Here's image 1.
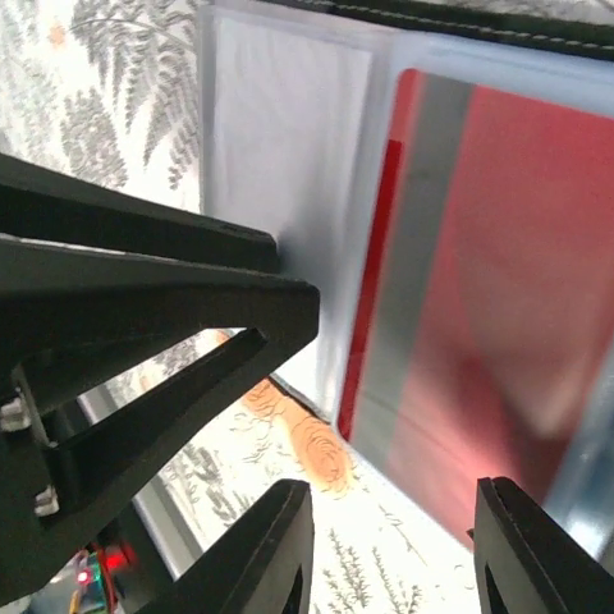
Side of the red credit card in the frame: right.
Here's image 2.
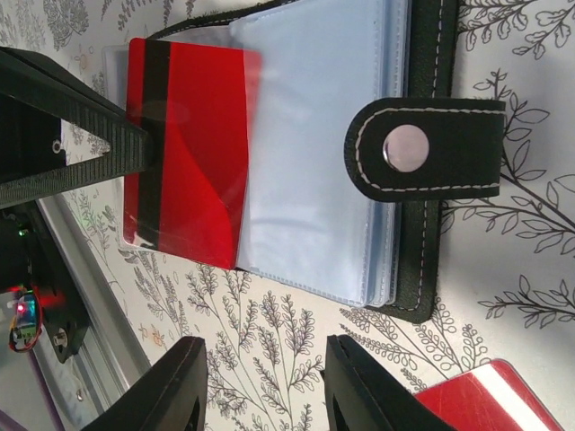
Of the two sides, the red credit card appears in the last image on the left.
